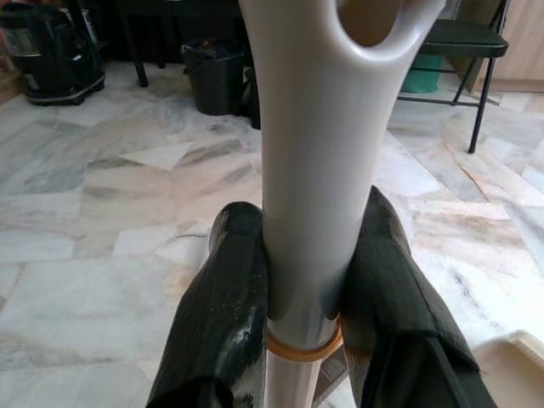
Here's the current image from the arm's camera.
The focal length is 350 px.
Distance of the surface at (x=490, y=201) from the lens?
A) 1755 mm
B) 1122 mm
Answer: B
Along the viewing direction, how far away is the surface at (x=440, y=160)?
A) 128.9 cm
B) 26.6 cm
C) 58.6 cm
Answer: A
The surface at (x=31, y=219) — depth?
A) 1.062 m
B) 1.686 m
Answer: A
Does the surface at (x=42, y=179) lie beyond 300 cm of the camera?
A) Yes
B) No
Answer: B
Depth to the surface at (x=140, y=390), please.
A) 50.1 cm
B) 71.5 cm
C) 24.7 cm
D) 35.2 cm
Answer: B
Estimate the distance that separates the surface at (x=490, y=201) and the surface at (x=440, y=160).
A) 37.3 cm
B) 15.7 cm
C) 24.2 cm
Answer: C
